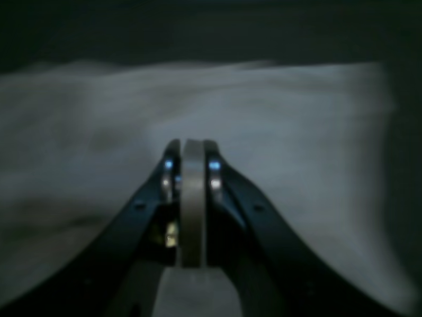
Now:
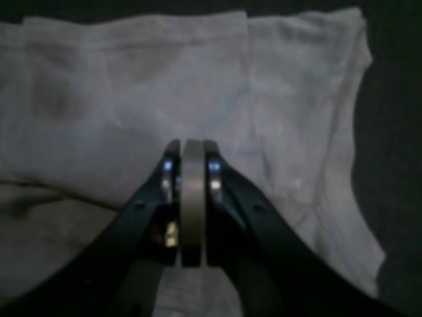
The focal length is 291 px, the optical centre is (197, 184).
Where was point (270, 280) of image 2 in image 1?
on the gripper
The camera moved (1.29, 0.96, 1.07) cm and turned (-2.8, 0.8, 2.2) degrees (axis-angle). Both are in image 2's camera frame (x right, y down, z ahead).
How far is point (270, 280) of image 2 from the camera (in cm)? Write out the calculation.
In image 1: it moves with the camera, so can't triangulate
Depth ≈ 6.2 cm
